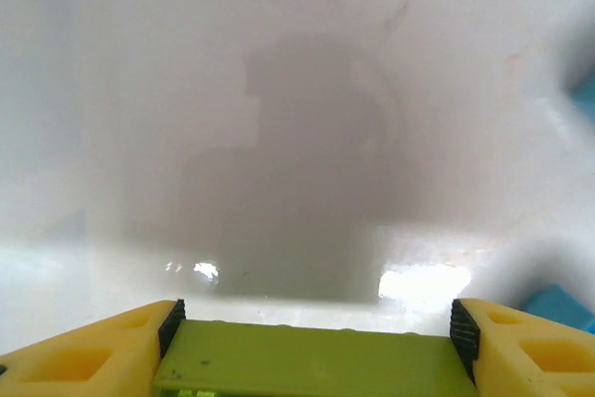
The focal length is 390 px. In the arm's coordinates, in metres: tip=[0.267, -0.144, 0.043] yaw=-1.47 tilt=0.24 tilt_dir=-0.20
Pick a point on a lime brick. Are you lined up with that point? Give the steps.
Lime brick: at (311, 367)
Going straight down, the gripper lands at: (318, 321)
Offset right in the picture ≈ -0.003 m
Offset up in the picture ≈ 0.001 m
Picture right, in the arm's axes = (cos(yaw), sin(yaw)) = (cos(-1.47), sin(-1.47)) = (0.101, -0.995)
Picture up, in the arm's axes = (-sin(yaw), cos(yaw)) = (0.995, 0.101)
Move = offset right × picture right + offset up × picture up = -0.003 × (0.101, -0.995) + 0.001 × (0.995, 0.101) = (0.001, 0.003) m
Goal = tip + move = (0.267, -0.144) + (0.001, 0.003) = (0.268, -0.141) m
Length of the move = √(0.001² + 0.003²) = 0.003 m
Lined up (within 0.02 m)? 0.003 < 0.02, so yes
